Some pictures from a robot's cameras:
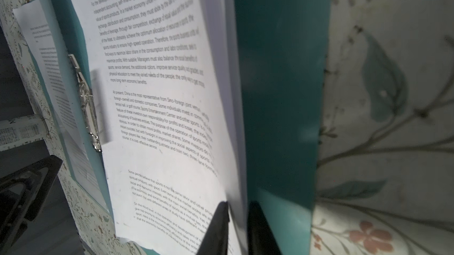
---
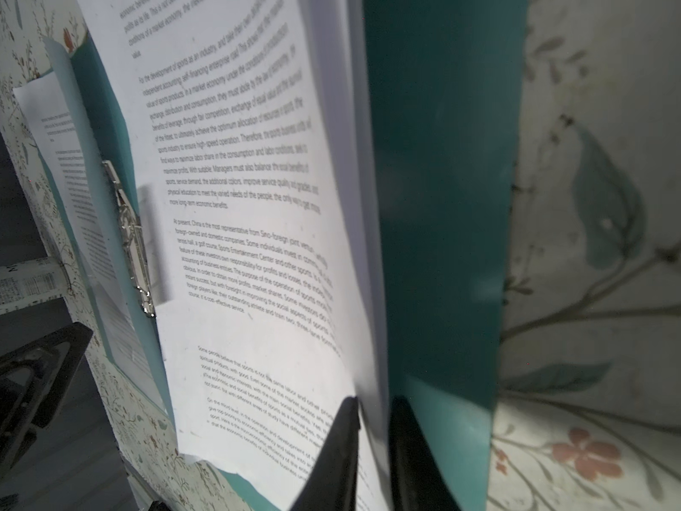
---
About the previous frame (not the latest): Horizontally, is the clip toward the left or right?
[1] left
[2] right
1
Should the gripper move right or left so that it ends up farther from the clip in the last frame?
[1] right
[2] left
1
